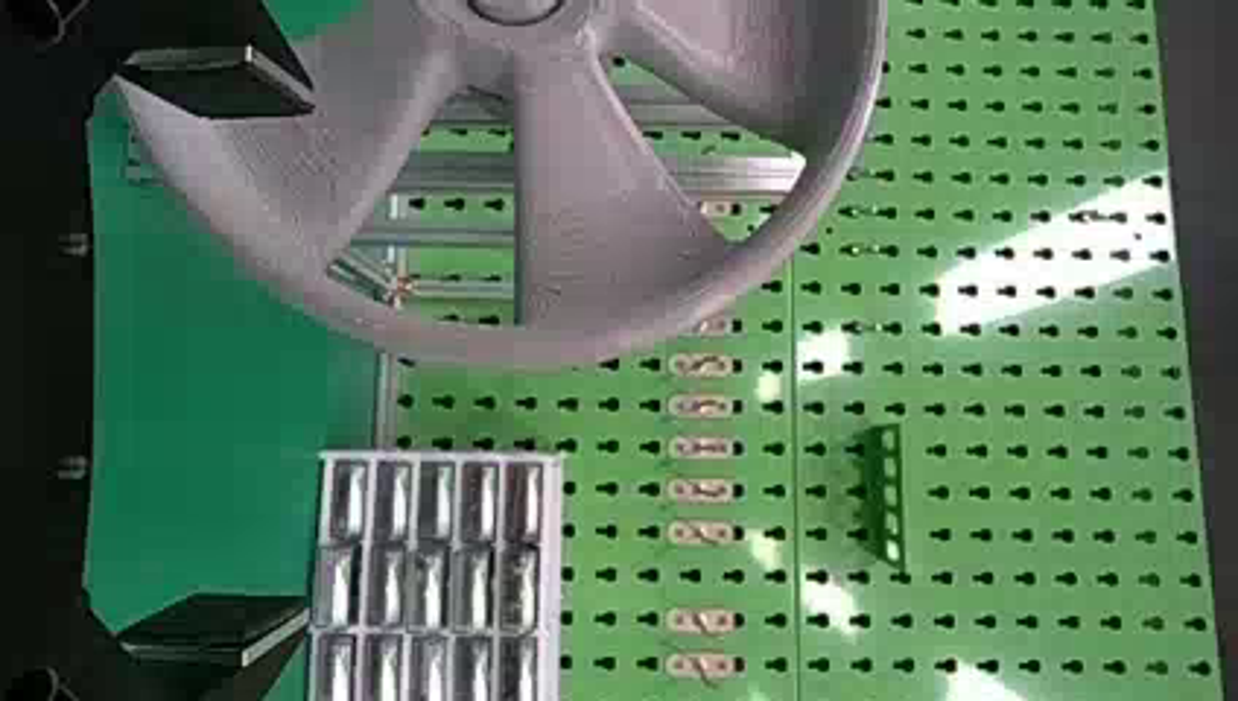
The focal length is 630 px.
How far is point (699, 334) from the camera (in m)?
0.78
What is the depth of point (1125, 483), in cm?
76.1
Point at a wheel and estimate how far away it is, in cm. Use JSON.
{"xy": [570, 188], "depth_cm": 24.3}
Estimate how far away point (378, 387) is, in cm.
75.2
